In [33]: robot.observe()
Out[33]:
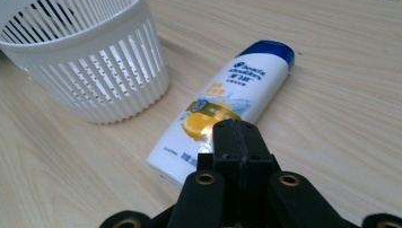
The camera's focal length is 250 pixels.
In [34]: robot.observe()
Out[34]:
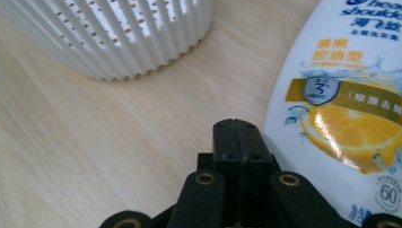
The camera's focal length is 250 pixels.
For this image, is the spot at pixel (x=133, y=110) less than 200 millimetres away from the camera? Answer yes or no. Yes.
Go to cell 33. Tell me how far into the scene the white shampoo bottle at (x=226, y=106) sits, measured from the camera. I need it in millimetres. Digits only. 196
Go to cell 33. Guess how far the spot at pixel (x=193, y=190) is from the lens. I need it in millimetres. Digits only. 65
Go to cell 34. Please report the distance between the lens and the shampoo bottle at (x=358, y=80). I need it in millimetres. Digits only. 100
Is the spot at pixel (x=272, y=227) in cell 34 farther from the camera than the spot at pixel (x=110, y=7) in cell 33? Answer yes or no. No.
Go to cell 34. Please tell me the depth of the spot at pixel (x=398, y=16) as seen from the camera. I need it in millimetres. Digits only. 112
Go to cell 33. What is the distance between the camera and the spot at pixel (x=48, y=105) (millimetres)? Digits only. 290
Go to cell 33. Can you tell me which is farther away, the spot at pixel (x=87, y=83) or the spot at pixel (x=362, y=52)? spot at pixel (x=362, y=52)
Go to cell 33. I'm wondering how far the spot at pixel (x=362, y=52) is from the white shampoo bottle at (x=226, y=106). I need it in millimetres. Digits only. 175
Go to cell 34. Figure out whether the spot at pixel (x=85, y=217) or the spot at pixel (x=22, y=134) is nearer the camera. spot at pixel (x=85, y=217)
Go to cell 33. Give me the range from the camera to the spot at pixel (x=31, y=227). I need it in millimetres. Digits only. 198
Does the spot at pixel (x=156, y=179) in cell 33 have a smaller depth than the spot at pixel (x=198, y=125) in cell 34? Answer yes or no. No.
